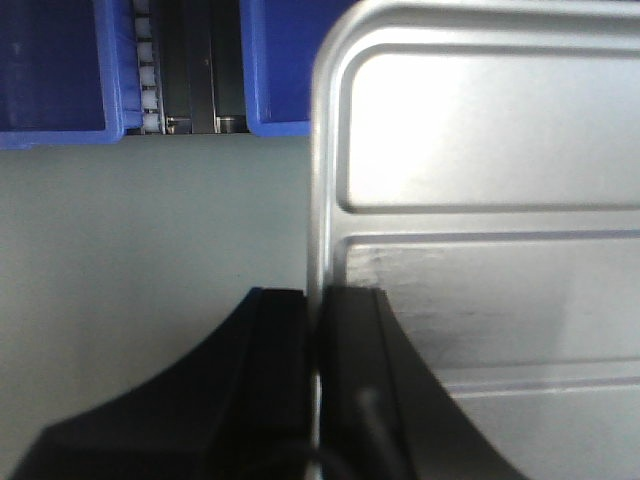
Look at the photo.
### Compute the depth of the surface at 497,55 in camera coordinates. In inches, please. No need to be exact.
5 in.

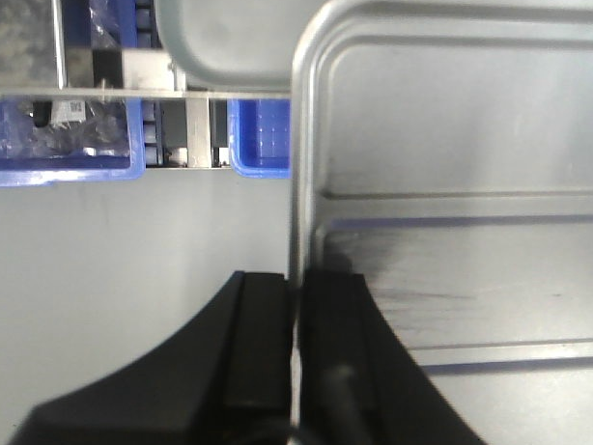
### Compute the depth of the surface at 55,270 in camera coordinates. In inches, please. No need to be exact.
39 in.

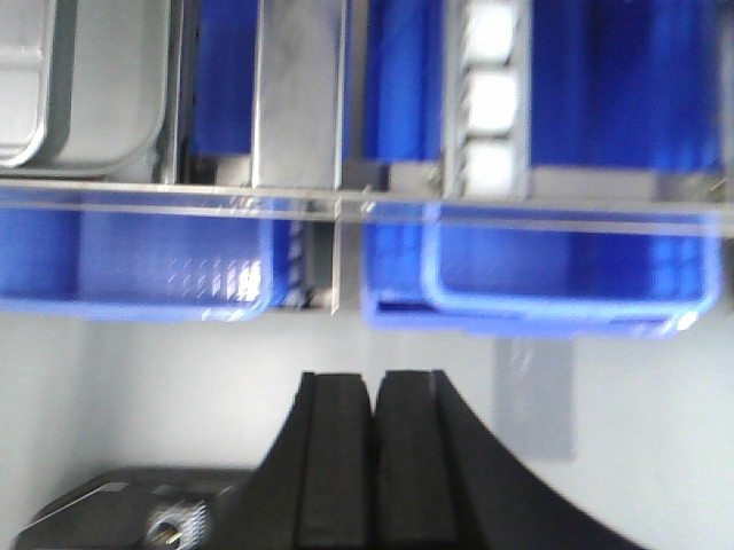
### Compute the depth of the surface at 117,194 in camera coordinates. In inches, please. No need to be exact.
11 in.

